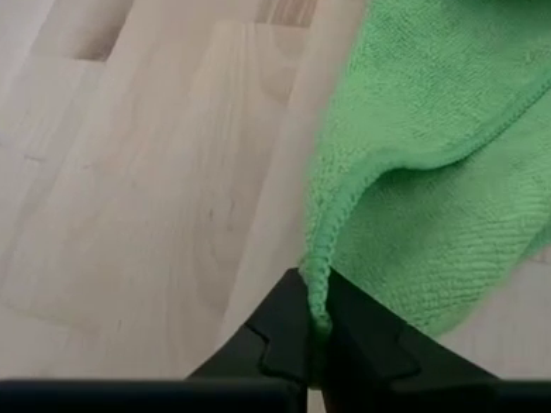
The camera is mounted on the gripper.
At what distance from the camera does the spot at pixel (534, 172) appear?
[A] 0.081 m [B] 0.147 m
[B]
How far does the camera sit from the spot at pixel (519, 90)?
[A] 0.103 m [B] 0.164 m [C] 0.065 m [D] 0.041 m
[B]
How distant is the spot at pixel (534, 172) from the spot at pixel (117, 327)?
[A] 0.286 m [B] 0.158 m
[B]
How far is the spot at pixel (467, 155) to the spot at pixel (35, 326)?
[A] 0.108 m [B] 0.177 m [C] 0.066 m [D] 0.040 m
[B]
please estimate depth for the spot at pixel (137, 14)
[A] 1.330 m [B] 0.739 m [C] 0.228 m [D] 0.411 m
[C]
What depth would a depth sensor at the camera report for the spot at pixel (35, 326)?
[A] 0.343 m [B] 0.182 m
[B]
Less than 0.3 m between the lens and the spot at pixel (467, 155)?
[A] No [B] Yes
[B]
